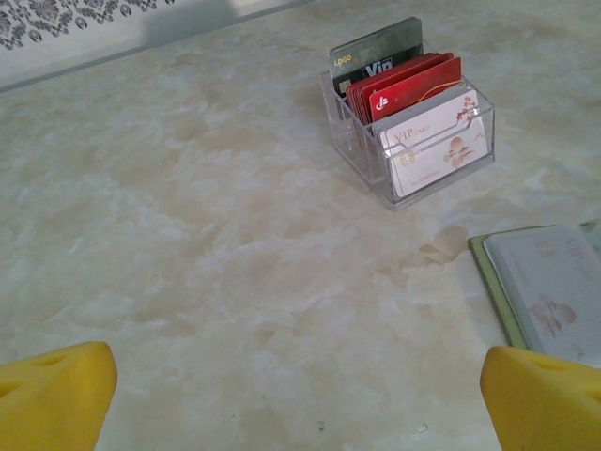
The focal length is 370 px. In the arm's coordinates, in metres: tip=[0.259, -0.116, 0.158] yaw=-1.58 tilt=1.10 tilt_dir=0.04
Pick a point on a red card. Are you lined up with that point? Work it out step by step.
Red card: at (430, 82)
Where the gripper would land, going straight down: (319, 442)
Error right in the image: about 0.097 m
Error up in the image: about 0.236 m
Image right, in the arm's axes = (cos(yaw), sin(yaw)) = (cos(-1.58), sin(-1.58)) = (-0.009, -1.000)
Image up, in the arm's axes = (-sin(yaw), cos(yaw)) = (1.000, -0.009)
Move = error right * image right + error up * image up = 0.097 * (-0.009, -1.000) + 0.236 * (1.000, -0.009) = (0.235, -0.099) m
Target = tip + move = (0.259, -0.116) + (0.235, -0.099) = (0.494, -0.215) m
Distance to move = sqrt(0.235^2 + (-0.099)^2) = 0.255 m
Lined up (within 0.02 m)? 0.255 >= 0.02, so no
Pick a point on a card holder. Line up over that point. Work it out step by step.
Card holder: at (404, 164)
Where the gripper would land, going straight down: (319, 442)
Error right in the image: about 0.072 m
Error up in the image: about 0.182 m
Image right, in the arm's axes = (cos(yaw), sin(yaw)) = (cos(-1.58), sin(-1.58)) = (-0.009, -1.000)
Image up, in the arm's axes = (-sin(yaw), cos(yaw)) = (1.000, -0.009)
Move = error right * image right + error up * image up = 0.072 * (-0.009, -1.000) + 0.182 * (1.000, -0.009) = (0.181, -0.074) m
Target = tip + move = (0.259, -0.116) + (0.181, -0.074) = (0.440, -0.190) m
Distance to move = sqrt(0.181^2 + (-0.074)^2) = 0.196 m
Lined up before the move (within 0.02 m)? 0.196 >= 0.02, so no
